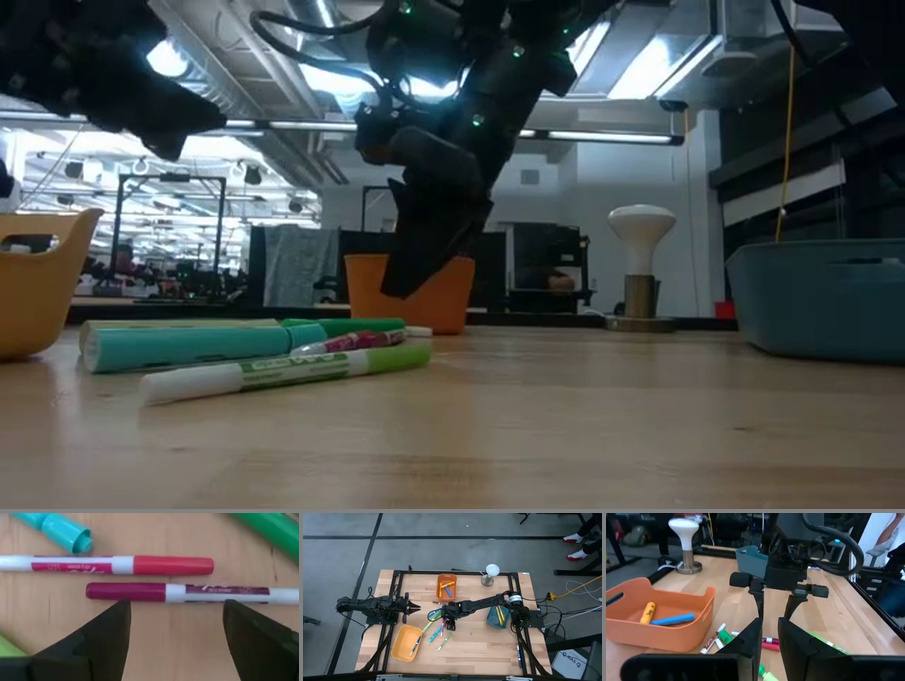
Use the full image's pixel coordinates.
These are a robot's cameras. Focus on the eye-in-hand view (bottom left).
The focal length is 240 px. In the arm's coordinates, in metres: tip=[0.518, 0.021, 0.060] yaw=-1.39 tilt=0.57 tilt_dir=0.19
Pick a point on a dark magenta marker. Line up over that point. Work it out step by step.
Dark magenta marker: at (202, 593)
Going straight down, the gripper lands at: (170, 619)
Error right in the picture ~ 0.019 m
Error up in the picture ~ 0.016 m
Picture right, in the arm's axes = (cos(yaw), sin(yaw)) = (cos(-1.39), sin(-1.39)) = (0.180, -0.984)
Picture up, in the arm's axes = (-sin(yaw), cos(yaw)) = (0.984, 0.180)
Move = error right * picture right + error up * picture up = 0.019 * (0.180, -0.984) + 0.016 * (0.984, 0.180) = (0.019, -0.016) m
New position = tip + move = (0.518, 0.021) + (0.019, -0.016) = (0.537, 0.005) m
Distance to move = sqrt(0.019**2 + (-0.016)**2) = 0.025 m
Lined up to begin with (within 0.02 m)? 0.025 >= 0.02, so no
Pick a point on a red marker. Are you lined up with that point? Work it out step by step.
Red marker: at (99, 564)
Going straight down, the gripper lands at: (170, 619)
Error right in the picture ~ -0.043 m
Error up in the picture ~ 0.032 m
Picture right, in the arm's axes = (cos(yaw), sin(yaw)) = (cos(-1.39), sin(-1.39)) = (0.180, -0.984)
Picture up, in the arm's axes = (-sin(yaw), cos(yaw)) = (0.984, 0.180)
Move = error right * picture right + error up * picture up = -0.043 * (0.180, -0.984) + 0.032 * (0.984, 0.180) = (0.024, 0.048) m
New position = tip + move = (0.518, 0.021) + (0.024, 0.048) = (0.542, 0.069) m
Distance to move = sqrt(0.024**2 + 0.048**2) = 0.054 m
Lined up (within 0.02 m)? 0.054 >= 0.02, so no
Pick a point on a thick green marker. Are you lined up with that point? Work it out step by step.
Thick green marker: at (272, 525)
Going straight down, the gripper lands at: (170, 619)
Error right in the picture ~ 0.061 m
Error up in the picture ~ 0.056 m
Picture right, in the arm's axes = (cos(yaw), sin(yaw)) = (cos(-1.39), sin(-1.39)) = (0.180, -0.984)
Picture up, in the arm's axes = (-sin(yaw), cos(yaw)) = (0.984, 0.180)
Move = error right * picture right + error up * picture up = 0.061 * (0.180, -0.984) + 0.056 * (0.984, 0.180) = (0.066, -0.050) m
New position = tip + move = (0.518, 0.021) + (0.066, -0.050) = (0.584, -0.029) m
Distance to move = sqrt(0.066**2 + (-0.050)**2) = 0.083 m
Lined up (within 0.02 m)? 0.083 >= 0.02, so no
